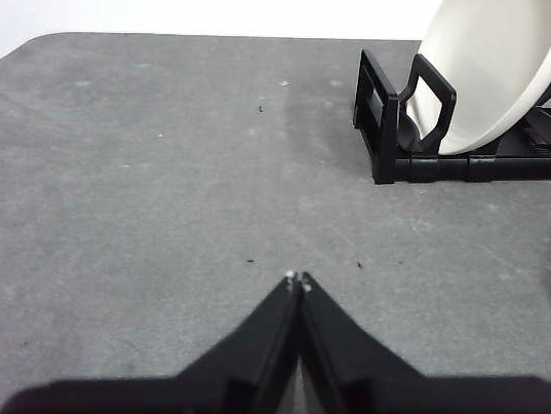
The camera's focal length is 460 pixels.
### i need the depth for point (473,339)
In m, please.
0.268 m

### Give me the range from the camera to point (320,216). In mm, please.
365 mm

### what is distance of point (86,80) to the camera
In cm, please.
58.8 cm

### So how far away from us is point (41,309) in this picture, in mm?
288 mm

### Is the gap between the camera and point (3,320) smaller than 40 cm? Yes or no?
yes

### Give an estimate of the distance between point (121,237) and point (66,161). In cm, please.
13.1 cm

